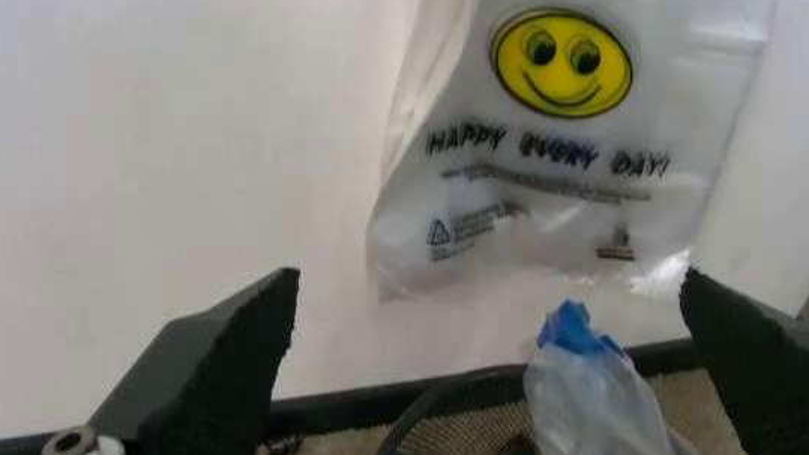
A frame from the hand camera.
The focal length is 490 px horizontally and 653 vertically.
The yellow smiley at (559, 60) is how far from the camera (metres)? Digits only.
0.386

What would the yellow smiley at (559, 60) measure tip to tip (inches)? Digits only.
4.2

